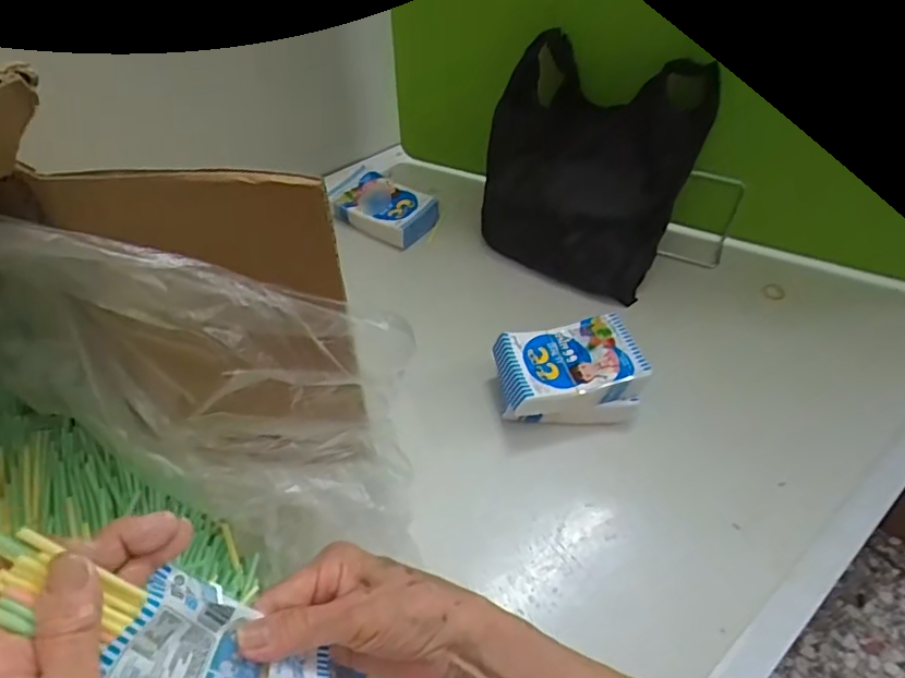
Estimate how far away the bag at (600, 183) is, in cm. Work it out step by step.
Edges: (678, 58), (578, 290)
True size: about 24.0 cm
Size in pixels = sqrt((678 - 578)^2 + (290 - 58)^2) = 253 px
Focal length: about 610 px
Distance from the camera = focal length * true size / size in pixels = 610 * 24.0 / 253 = 57.9 cm
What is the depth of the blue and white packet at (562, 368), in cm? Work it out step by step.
Edges: (496, 368), (652, 368)
True size: about 12.9 cm
Size in pixels = 652 - 496 = 156 px
Distance from the camera = focal length * true size / size in pixels = 610 * 12.9 / 156 = 50.4 cm
